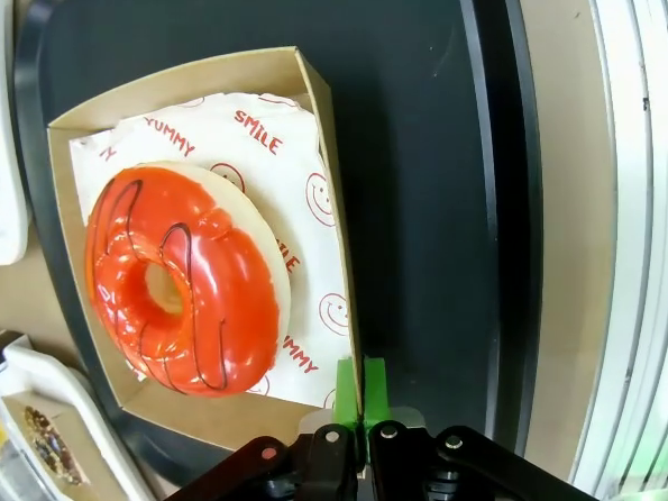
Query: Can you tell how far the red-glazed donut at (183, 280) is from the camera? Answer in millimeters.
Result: Around 124 millimeters.
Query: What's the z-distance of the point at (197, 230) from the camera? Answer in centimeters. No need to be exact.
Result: Around 12 centimeters.
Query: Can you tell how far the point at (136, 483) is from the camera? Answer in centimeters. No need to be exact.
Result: Around 26 centimeters.
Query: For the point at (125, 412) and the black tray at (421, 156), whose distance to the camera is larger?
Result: The point at (125, 412).
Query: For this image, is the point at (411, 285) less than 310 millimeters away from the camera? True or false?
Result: True.
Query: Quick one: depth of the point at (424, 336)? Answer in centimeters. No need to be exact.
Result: Around 16 centimeters.
